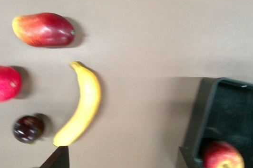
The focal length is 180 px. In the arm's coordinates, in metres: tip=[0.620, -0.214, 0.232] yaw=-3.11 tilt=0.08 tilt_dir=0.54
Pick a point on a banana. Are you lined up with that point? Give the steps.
Banana: at (81, 106)
Going straight down, the gripper lands at: (137, 101)
Offset right in the picture ≈ -0.111 m
Offset up in the picture ≈ -0.002 m
Picture right, in the arm's axes = (cos(yaw), sin(yaw)) = (cos(-3.11), sin(-3.11)) = (-1.000, -0.032)
Picture up, in the arm's axes = (-sin(yaw), cos(yaw)) = (0.032, -1.000)
Move = offset right · picture right + offset up · picture up = -0.111 · (-1.000, -0.032) + (-0.002) · (0.032, -1.000) = (0.111, 0.006) m
Target = tip + move = (0.620, -0.214) + (0.111, 0.006) = (0.731, -0.208) m
Distance to move = √(0.111² + 0.006²) = 0.111 m
Lined up (within 0.02 m)? 0.111 ≥ 0.02, so no
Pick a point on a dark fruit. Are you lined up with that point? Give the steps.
Dark fruit: at (27, 129)
Going straight down, the gripper lands at: (137, 101)
Offset right in the picture ≈ -0.224 m
Offset up in the picture ≈ -0.048 m
Picture right, in the arm's axes = (cos(yaw), sin(yaw)) = (cos(-3.11), sin(-3.11)) = (-1.000, -0.032)
Picture up, in the arm's axes = (-sin(yaw), cos(yaw)) = (0.032, -1.000)
Move = offset right · picture right + offset up · picture up = -0.224 · (-1.000, -0.032) + (-0.048) · (0.032, -1.000) = (0.222, 0.055) m
Target = tip + move = (0.620, -0.214) + (0.222, 0.055) = (0.842, -0.159) m
Distance to move = √(0.222² + 0.055²) = 0.229 m
Lined up (within 0.02 m)? 0.229 ≥ 0.02, so no
